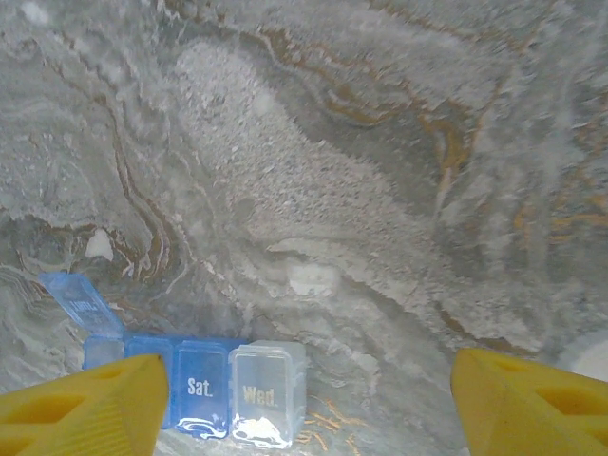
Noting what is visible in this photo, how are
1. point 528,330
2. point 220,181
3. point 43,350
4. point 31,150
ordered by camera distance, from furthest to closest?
1. point 31,150
2. point 43,350
3. point 220,181
4. point 528,330

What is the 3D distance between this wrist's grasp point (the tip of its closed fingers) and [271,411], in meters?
0.07

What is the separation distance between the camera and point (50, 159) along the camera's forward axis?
0.784 feet

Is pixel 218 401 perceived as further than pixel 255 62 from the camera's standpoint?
No

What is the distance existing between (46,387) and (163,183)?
148 mm

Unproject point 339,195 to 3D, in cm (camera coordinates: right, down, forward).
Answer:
(1.6, -1.5, 17.2)

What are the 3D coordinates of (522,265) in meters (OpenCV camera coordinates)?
(0.085, 0.015, 0.145)

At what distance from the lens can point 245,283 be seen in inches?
7.24

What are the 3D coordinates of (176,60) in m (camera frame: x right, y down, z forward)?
(-0.074, -0.097, 0.212)

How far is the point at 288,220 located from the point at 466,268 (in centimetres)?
8.2

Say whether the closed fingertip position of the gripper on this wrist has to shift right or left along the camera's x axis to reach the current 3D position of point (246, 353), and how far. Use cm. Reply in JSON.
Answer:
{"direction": "left", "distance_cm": 2.6}

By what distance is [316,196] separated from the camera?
0.18 meters

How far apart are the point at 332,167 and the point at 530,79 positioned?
8.9 centimetres

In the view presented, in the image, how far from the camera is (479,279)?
0.15 m

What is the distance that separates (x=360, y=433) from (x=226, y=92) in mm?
179

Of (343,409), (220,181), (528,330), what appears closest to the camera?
(528,330)

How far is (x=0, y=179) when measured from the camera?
0.25 metres

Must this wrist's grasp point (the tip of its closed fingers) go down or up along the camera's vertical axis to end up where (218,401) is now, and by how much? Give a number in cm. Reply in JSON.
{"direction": "down", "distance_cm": 3.8}

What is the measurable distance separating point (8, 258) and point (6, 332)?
4.7 centimetres

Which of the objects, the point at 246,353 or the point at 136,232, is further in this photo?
the point at 136,232

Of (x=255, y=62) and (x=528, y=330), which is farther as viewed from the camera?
(x=255, y=62)

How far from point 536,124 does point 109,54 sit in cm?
24.1

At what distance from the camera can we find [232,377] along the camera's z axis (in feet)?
0.51

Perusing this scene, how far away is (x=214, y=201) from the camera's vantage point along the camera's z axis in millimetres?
194

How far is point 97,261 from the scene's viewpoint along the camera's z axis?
0.713ft

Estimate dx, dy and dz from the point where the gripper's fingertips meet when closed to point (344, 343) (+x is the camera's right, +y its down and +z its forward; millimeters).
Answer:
(16, 16, 71)

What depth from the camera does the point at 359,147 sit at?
171 millimetres
